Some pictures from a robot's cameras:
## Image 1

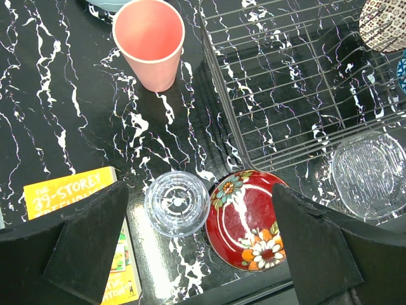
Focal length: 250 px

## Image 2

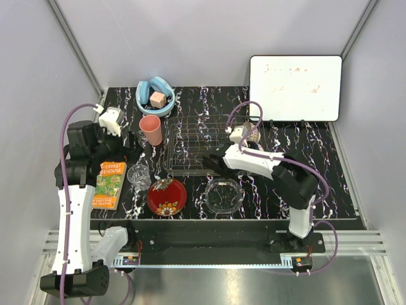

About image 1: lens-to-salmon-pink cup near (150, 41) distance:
37.2 centimeters.
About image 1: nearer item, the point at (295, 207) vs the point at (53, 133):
The point at (295, 207).
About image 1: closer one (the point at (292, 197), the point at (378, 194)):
The point at (292, 197).
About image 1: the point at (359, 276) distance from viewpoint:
6.7 centimeters.
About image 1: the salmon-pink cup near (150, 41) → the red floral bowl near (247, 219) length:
31.7 centimeters.
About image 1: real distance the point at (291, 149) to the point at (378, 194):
18.0 centimeters.
